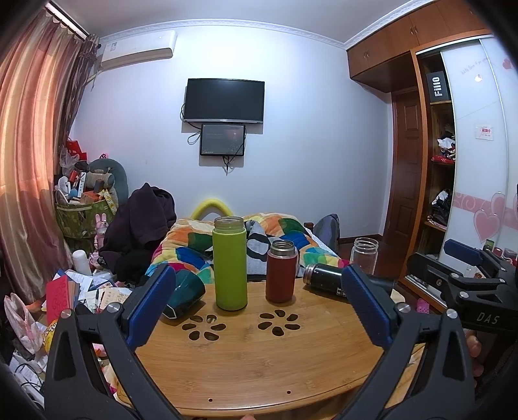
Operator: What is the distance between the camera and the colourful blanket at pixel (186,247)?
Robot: The colourful blanket sits about 0.83m away.
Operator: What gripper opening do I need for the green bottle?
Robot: About 0.06m across.
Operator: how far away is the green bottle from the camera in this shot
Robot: I'd estimate 0.33m.
